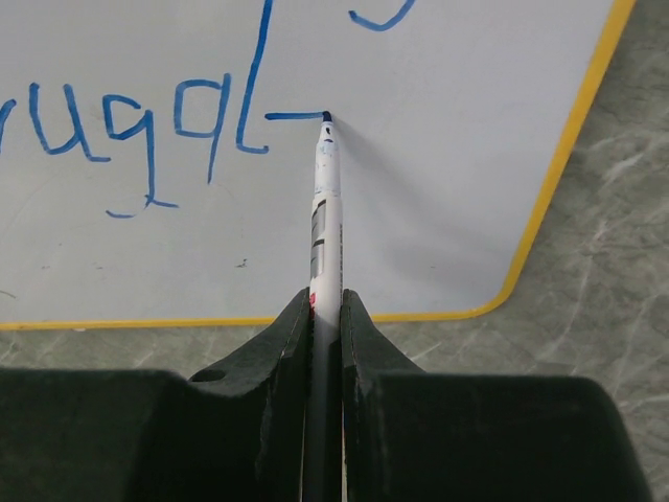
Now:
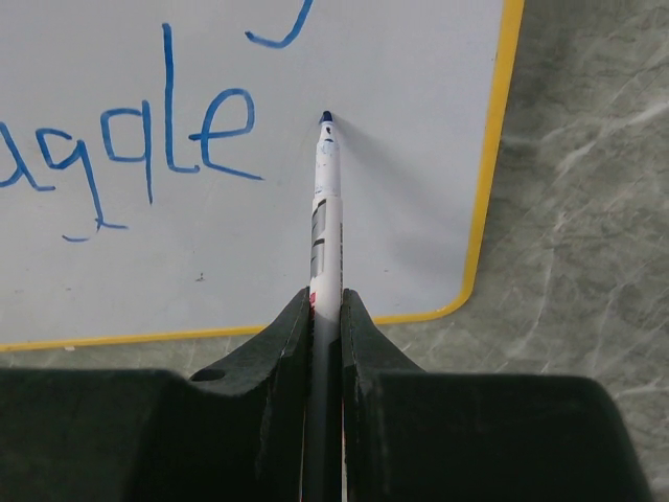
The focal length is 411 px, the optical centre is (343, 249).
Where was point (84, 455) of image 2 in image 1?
on the gripper
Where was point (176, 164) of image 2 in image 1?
[244, 143]
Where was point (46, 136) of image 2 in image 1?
[113, 103]
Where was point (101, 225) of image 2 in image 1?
[151, 202]
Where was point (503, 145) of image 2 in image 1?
hidden
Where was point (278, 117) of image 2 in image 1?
[362, 103]
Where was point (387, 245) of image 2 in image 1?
[440, 242]
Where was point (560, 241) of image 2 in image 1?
[599, 249]
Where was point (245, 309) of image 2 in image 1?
[282, 298]
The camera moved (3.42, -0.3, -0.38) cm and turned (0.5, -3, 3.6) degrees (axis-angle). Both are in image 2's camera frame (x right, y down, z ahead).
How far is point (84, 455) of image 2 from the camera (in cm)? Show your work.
Same point in image 1: it moves with the camera, so can't triangulate
Estimated depth ~ 3.0 cm
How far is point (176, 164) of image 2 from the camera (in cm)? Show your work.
Same point in image 1: (244, 143)
Lens distortion: small
Corrected for the turn = (244, 143) rotated by (-0.5, 3, -3.6) degrees = (260, 154)
Disparity in x = 260 - 176 = 84 px
Pixels from centre = 260 - 343 = -83 px
Depth = (focal length * move right - pixels from centre * move ahead) / disparity = (411 * 3.42 - (-83) * (-0.38)) / 84 = (1405.62 - 31.54) / 84 = 1374.08 / 84 = 16.4 cm
